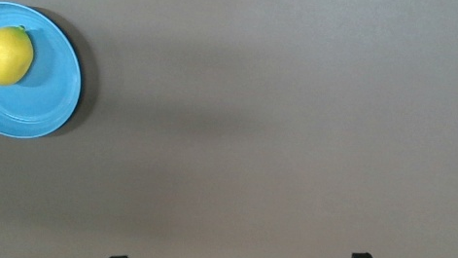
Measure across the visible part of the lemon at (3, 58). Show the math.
True span ≈ 7.8 cm
Edge pixels: (3, 27), (3, 85)
Apparent span = 85 − 27 = 58 px
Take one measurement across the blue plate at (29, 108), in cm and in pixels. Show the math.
True span ≈ 19.6 cm
Edge pixels: (17, 4), (17, 137)
Apparent span = 137 − 4 = 133 px
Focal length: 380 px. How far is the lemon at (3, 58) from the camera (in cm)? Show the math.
Depth = focal length × true span ÷ apparent span = 380 × 7.8 ÷ 58 = 51.1 cm
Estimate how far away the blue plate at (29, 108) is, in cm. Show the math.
Depth = focal length × true span ÷ apparent span = 380 × 19.6 ÷ 133 = 56.0 cm
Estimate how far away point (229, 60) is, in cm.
54.9
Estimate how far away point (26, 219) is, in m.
0.632
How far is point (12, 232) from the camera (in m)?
0.640
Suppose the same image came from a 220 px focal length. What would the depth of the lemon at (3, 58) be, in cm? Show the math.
Depth = focal length × true span ÷ apparent span = 220 × 7.8 ÷ 58 = 29.6 cm
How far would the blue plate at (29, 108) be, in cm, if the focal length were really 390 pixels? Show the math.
Depth = focal length × true span ÷ apparent span = 390 × 19.6 ÷ 133 = 57.5 cm
